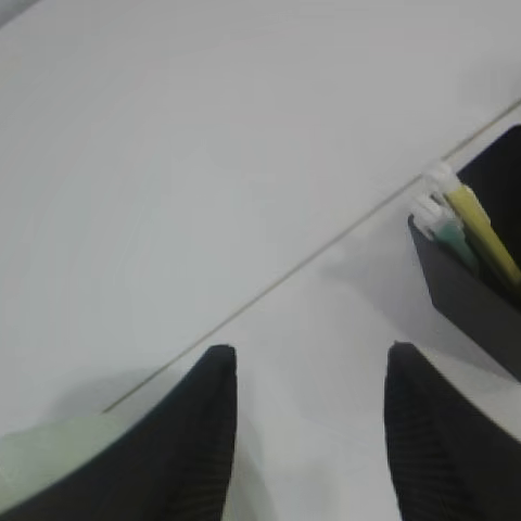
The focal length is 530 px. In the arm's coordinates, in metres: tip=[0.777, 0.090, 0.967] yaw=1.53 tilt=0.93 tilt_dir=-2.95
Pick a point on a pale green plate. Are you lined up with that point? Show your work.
Pale green plate: pixel (27, 473)
Spot straight below the gripper: (416, 485)
Error right in the picture ~ -0.214 m
Error up in the picture ~ 0.008 m
Picture right, in the arm's axes = (cos(yaw), sin(yaw)) = (cos(1.53), sin(1.53)) = (0.041, 0.999)
Picture up, in the arm's axes = (-sin(yaw), cos(yaw)) = (-0.999, 0.041)
Move = error right * picture right + error up * picture up = -0.214 * (0.041, 0.999) + 0.008 * (-0.999, 0.041) = (-0.017, -0.213) m
New position = tip + move = (0.777, 0.090) + (-0.017, -0.213) = (0.760, -0.123) m
Length of the move = sqrt((-0.017)**2 + (-0.213)**2) = 0.214 m
Lined up (within 0.02 m)? 0.214 >= 0.02, so no
